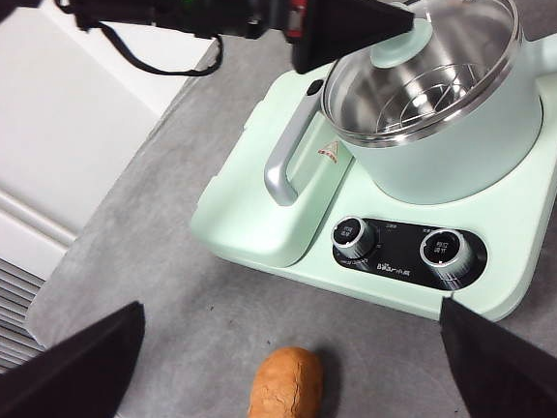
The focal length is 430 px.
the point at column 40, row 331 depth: 77.2 cm.
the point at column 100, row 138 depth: 157.3 cm.
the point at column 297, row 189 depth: 41.8 cm.
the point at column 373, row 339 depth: 38.8 cm.
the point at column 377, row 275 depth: 35.6 cm.
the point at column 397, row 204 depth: 38.4 cm.
